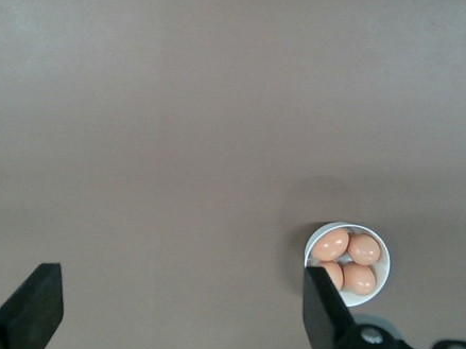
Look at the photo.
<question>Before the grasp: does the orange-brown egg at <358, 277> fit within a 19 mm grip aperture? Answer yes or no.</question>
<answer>no</answer>
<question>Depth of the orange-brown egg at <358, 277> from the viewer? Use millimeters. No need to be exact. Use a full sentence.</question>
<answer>The camera sees the orange-brown egg at <358, 277> at a depth of 563 mm.</answer>
